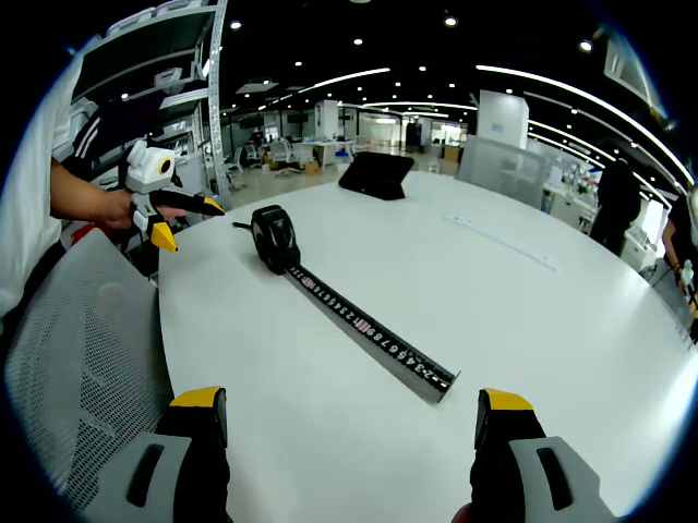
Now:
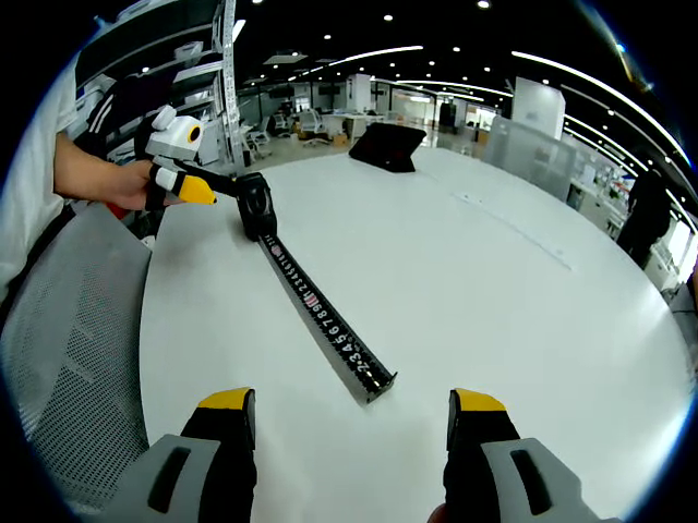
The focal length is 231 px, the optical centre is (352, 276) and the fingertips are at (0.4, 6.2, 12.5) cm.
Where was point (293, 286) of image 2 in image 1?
[340, 314]
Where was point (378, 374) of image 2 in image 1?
[442, 376]
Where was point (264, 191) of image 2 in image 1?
[288, 223]
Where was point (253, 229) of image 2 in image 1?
[277, 262]
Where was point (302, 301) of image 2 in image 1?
[354, 327]
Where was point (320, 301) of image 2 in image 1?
[372, 325]
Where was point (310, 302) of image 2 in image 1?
[362, 327]
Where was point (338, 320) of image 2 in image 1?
[395, 340]
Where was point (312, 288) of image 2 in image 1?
[360, 314]
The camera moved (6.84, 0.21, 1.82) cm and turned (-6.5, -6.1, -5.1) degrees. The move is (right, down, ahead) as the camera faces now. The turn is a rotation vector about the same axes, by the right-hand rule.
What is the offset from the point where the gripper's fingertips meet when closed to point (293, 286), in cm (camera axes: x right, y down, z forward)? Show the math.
Match in image 1: (340, 314)
Lens distortion: small
Without the rotation = (340, 314) rotated by (6.5, 6.1, 5.1) degrees = (362, 287)
Parallax in x = 362 - 293 = 69 px
Pixels from centre = 362 - 352 = 10 px
Depth = (focal length * move right - pixels from centre * move ahead) / parallax = (231 * 6.84 - 10 * 1.82) / 69 = (1580.04 - 18.2) / 69 = 1561.84 / 69 = 22.6 cm
Right of the camera = (x - centre x) * depth / focal length = (293 - 352) * 22.6 / 231 = -5.8 cm
Down from the camera = (y - centre y) * depth / focal length = (286 - 276) * 22.6 / 231 = 1.0 cm
Offset = (right, down, depth) - fingertips = (-5.8, 1.0, 22.6) - (0.4, 6.2, 12.5) = (-6.2, -5.2, 10.1) cm
Between the fingers? no
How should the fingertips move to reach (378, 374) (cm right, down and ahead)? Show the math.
Match in image 1: (442, 376)
Lens distortion: too large to triangulate
Depth by eye: about 15.4 cm
Right of the camera: about 1.9 cm
Down from the camera: about 6.9 cm
Offset = (right, down, depth) - fingertips = (1.9, 6.9, 15.4) - (0.4, 6.2, 12.5) = (1.5, 0.7, 2.9) cm
Between the fingers? no
